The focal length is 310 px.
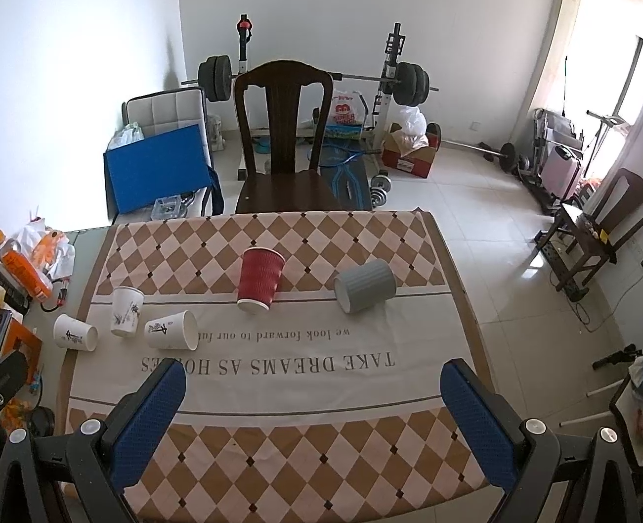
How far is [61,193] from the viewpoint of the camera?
28.61 inches

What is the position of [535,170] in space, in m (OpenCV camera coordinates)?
(2.088, -0.900, 2.343)

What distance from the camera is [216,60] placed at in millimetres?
1525

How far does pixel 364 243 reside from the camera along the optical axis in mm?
726

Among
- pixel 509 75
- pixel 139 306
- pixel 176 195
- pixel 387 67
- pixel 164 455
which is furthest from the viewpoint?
pixel 509 75

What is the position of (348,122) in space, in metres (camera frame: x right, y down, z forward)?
(0.189, -0.966, 1.961)

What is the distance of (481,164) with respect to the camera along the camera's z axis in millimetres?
2476

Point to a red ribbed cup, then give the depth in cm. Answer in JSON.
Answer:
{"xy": [260, 277], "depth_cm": 56.0}

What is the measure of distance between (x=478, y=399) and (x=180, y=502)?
520 mm

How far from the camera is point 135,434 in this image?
0.218 feet

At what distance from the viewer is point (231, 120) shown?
2240 mm

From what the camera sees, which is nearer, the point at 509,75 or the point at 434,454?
the point at 434,454

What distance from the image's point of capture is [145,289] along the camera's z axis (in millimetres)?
595

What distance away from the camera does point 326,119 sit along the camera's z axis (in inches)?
49.47

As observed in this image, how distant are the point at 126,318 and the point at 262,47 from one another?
2.077 meters

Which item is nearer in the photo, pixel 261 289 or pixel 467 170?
pixel 261 289

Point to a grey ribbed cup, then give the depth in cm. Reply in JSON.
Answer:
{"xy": [364, 285], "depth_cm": 55.6}

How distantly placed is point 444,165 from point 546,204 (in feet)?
3.377

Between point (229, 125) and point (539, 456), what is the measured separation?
2647 mm
